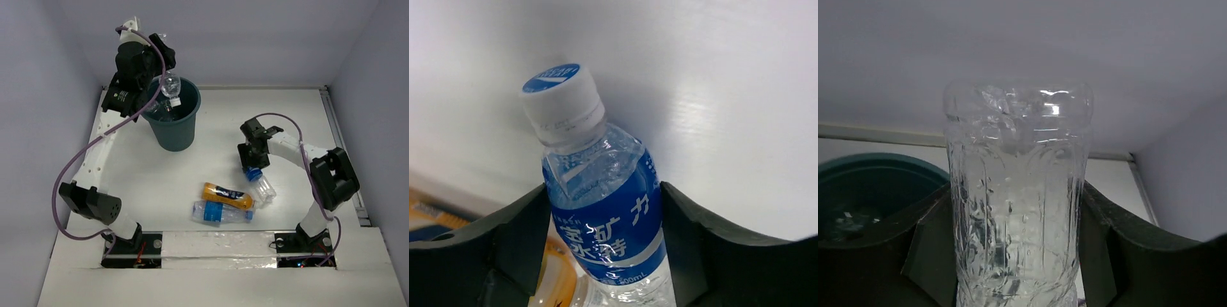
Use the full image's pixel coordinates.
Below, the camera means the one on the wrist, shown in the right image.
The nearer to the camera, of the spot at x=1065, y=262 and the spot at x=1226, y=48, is the spot at x=1065, y=262.
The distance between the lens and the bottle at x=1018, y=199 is 4.9 in.
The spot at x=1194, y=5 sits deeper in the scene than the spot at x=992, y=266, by 14.1 in.
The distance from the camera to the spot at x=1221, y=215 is 27.9 in.
